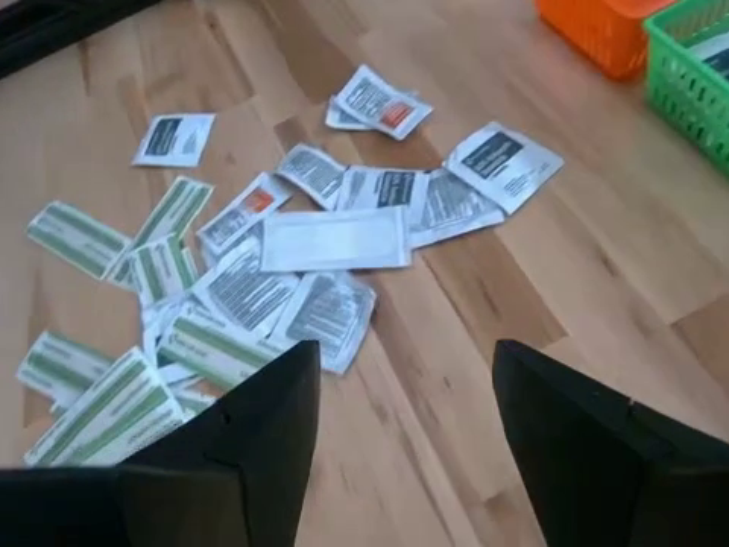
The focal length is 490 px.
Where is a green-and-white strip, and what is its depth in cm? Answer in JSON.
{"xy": [87, 243], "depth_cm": 34.5}
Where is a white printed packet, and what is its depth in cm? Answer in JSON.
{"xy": [178, 135], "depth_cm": 37.5}
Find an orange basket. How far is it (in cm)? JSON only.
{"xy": [599, 23], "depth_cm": 29.1}
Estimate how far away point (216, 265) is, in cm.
30.8
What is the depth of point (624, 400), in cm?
7.5
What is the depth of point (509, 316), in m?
0.262
